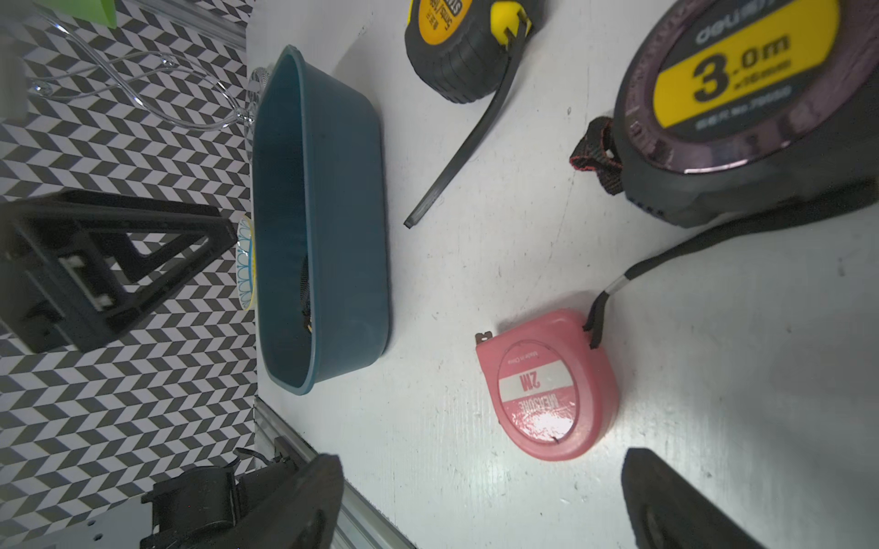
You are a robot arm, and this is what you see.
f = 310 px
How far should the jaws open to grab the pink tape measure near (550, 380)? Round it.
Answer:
Probably around 0.05 m.
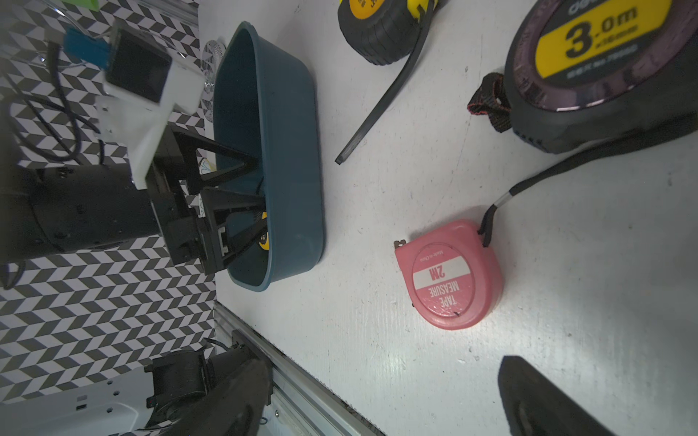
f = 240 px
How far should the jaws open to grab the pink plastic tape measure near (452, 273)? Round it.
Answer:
Probably around 0.05 m.
